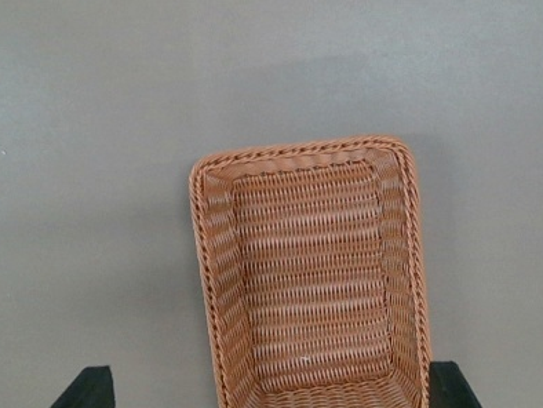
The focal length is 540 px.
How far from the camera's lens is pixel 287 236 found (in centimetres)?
64.3

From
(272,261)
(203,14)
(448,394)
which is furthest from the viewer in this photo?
(272,261)

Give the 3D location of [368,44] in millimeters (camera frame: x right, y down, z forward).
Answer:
(111, -182, 596)

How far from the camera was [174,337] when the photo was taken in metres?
0.682

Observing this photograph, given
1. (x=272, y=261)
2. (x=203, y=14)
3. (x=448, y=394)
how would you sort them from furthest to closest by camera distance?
1. (x=272, y=261)
2. (x=203, y=14)
3. (x=448, y=394)

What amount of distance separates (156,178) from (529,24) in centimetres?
46.8

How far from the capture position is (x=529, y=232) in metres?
0.615

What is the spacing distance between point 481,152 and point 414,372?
0.270 m

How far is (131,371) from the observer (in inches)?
27.40

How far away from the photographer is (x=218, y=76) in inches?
24.41

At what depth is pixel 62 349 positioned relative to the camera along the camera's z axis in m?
0.700

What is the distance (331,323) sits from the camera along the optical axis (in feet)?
2.153

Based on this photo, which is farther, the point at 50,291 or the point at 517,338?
the point at 50,291

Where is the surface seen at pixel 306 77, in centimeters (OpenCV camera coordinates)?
(4.1, -14.6, 61.0)

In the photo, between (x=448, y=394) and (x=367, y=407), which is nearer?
(x=448, y=394)

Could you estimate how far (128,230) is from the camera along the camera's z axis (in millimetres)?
664

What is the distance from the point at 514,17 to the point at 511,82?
0.072m

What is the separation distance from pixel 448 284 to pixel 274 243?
0.216 meters

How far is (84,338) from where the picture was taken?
694 mm

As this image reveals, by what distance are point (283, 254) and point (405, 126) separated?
21.0 centimetres

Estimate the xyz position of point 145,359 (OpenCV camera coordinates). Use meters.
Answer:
(-0.157, 0.194, 0.691)

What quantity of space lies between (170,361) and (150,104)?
321mm

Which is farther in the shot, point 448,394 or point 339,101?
point 339,101
